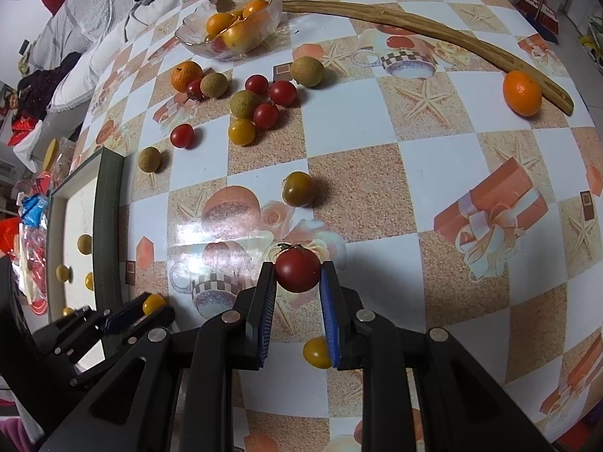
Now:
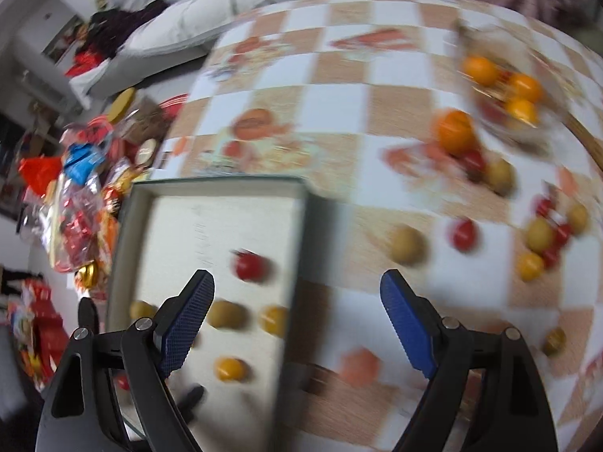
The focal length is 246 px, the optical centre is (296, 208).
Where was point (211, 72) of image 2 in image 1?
[91, 108]
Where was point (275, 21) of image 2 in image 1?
[126, 55]
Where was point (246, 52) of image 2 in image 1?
[109, 85]
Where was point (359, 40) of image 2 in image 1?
[164, 47]
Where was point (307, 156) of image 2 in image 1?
[122, 137]
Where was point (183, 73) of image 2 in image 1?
hidden
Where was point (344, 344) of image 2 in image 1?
[136, 238]
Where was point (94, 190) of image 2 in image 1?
[46, 227]
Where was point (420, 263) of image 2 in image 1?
[164, 167]
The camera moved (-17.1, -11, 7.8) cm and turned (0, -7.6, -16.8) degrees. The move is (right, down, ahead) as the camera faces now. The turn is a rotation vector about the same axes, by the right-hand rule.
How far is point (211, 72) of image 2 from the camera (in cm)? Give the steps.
Same point in image 1: (91, 108)
Lens distortion: too large to triangulate
Depth by eye ≈ 31.5 cm
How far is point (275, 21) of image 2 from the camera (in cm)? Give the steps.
Same point in image 1: (126, 55)
Lens distortion: too large to triangulate
Depth by eye ≈ 30.5 cm
